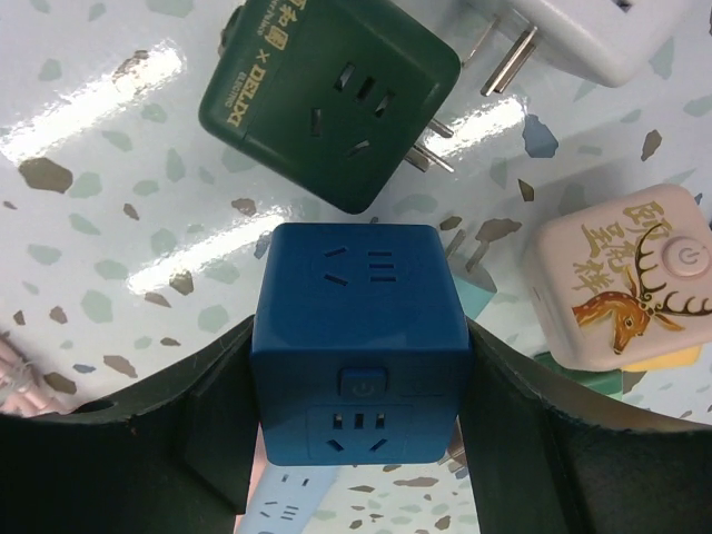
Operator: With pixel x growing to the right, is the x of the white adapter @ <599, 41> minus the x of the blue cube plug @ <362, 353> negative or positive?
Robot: positive
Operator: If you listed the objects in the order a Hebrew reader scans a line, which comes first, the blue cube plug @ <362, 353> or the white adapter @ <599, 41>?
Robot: the white adapter
